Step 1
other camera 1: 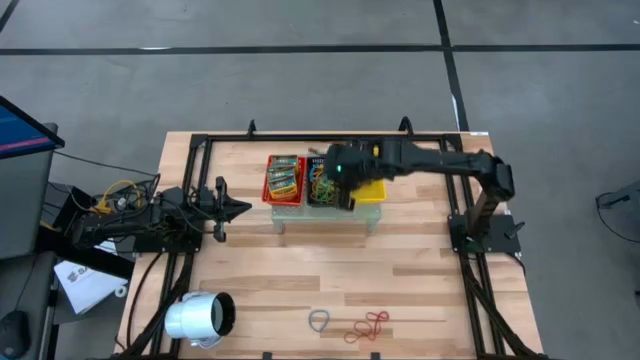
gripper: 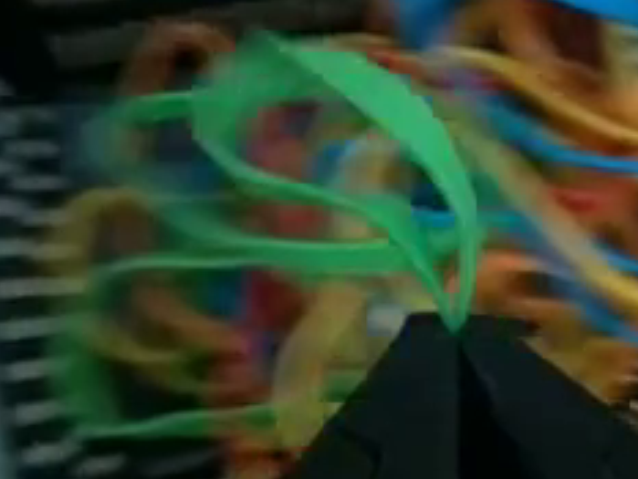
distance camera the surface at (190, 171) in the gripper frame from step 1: 17.9 cm
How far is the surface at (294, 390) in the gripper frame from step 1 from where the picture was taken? 17.0 cm
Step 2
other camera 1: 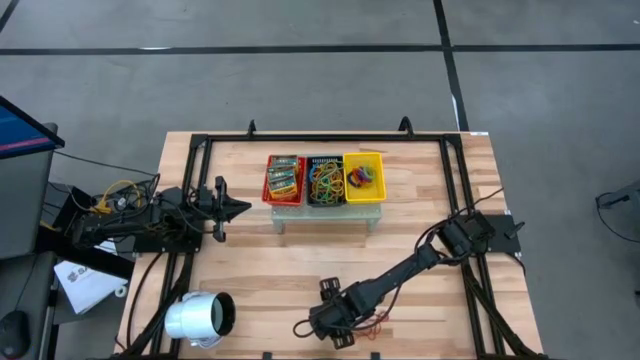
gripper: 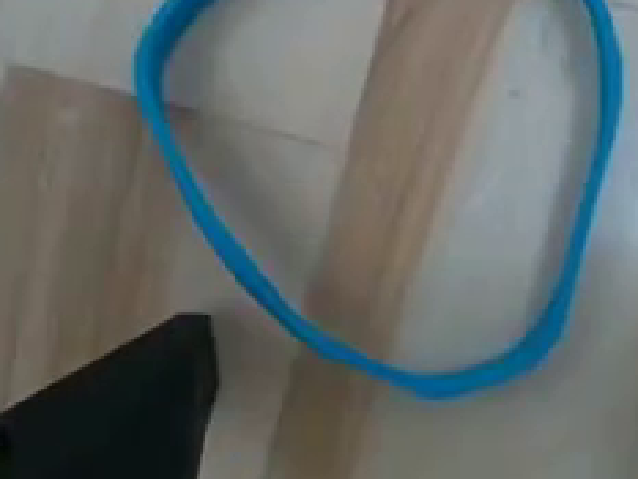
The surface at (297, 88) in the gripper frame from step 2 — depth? 10.6 cm
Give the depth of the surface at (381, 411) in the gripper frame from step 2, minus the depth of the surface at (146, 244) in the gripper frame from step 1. -6.7 cm
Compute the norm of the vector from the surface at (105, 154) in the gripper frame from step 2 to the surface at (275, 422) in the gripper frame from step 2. 3.8 cm
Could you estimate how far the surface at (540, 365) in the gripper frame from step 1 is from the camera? 8.8 cm
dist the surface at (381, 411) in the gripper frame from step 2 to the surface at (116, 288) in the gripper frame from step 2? 3.5 cm
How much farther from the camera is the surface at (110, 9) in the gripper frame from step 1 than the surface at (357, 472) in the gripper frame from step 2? 5.9 cm
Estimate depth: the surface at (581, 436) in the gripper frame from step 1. 7.1 cm
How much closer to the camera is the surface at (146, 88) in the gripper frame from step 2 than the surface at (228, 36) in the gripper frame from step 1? 8.3 cm
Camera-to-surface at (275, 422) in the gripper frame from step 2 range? 10.9 cm
